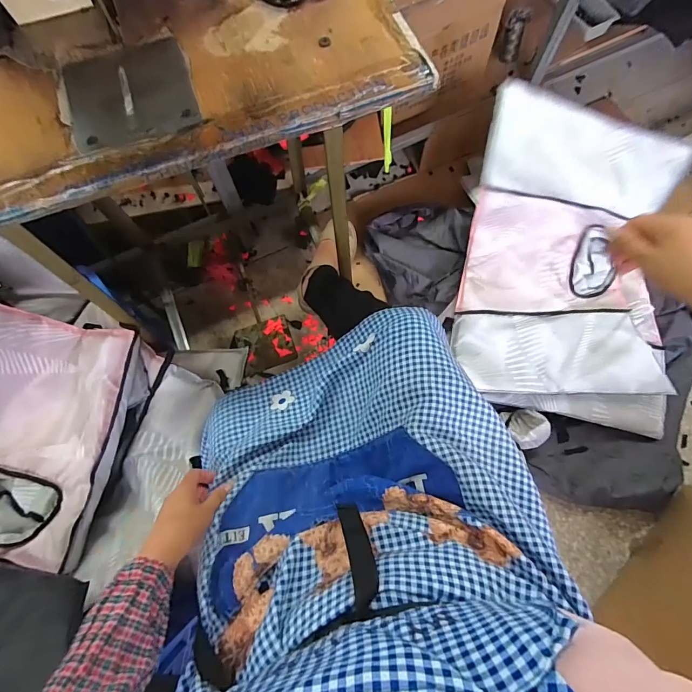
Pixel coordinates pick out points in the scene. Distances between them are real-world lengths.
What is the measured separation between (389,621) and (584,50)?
1.667 m

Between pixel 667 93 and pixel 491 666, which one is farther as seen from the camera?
pixel 667 93

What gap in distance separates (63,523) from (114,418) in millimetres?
195

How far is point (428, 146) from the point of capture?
121.3cm

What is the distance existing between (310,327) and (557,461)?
30.10 inches

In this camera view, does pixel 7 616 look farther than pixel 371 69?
Yes

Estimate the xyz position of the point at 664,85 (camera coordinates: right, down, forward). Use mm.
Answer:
(1128, -923, 1343)

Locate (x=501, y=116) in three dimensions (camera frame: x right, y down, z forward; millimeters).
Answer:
(368, -541, 895)

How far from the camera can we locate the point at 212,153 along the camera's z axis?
0.383 meters

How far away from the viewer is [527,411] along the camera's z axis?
39.08 inches

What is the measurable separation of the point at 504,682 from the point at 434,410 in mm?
308

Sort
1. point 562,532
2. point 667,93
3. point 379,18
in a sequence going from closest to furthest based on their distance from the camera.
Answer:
1. point 379,18
2. point 562,532
3. point 667,93

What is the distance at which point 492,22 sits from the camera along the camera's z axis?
100.2cm

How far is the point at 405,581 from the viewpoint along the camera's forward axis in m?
0.324

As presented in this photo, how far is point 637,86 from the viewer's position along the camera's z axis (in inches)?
53.48

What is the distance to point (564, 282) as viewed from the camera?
1027 mm

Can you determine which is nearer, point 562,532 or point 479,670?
point 479,670

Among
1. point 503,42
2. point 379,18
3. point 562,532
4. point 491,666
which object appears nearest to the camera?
point 491,666

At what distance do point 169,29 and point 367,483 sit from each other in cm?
58.5

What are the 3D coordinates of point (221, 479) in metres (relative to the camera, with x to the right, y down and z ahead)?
(-0.173, 0.184, 0.524)

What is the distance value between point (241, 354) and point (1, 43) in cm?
52.5

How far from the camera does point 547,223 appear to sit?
99.4cm

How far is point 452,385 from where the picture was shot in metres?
0.490
